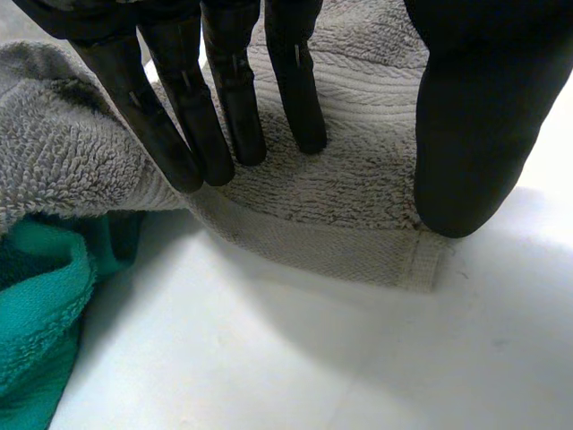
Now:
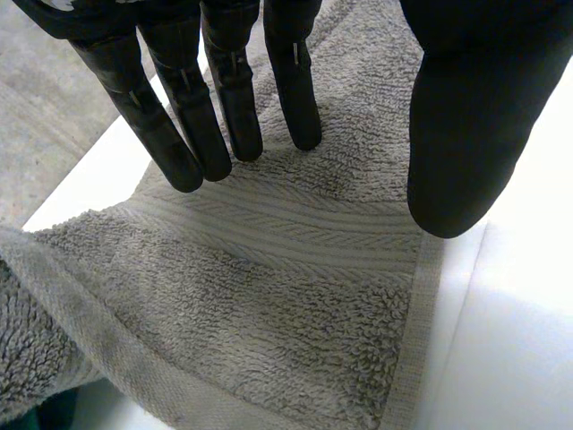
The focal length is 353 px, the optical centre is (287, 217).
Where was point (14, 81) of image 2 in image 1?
out of view
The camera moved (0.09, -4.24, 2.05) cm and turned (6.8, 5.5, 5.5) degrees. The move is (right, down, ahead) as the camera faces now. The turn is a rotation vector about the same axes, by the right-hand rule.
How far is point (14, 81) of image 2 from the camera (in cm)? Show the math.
Match in image 1: out of view, so can't triangulate
Depth ≈ 43.8 cm
